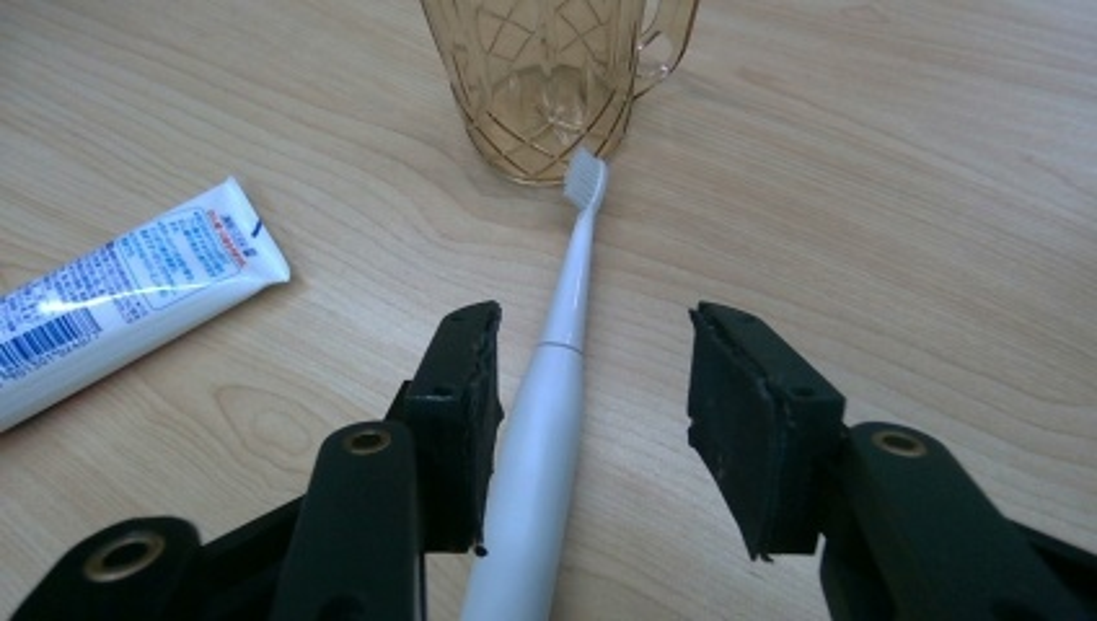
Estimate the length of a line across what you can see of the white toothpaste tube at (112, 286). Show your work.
Physical span ≈ 4.2 cm
Edges: (94, 252), (146, 350)
Apparent span = √((146 − 94)² + (350 − 252)²) = 111 px
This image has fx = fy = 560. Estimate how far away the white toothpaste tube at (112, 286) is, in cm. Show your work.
Distance = focal length × physical span / apparent span = 560 × 4.2 / 111 = 21.2 cm
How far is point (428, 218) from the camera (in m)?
0.232
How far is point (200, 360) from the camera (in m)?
0.214
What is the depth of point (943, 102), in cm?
23.4
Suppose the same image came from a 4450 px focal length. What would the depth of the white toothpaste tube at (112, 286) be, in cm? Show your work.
Distance = focal length × physical span / apparent span = 4450 × 4.2 / 111 = 168.4 cm
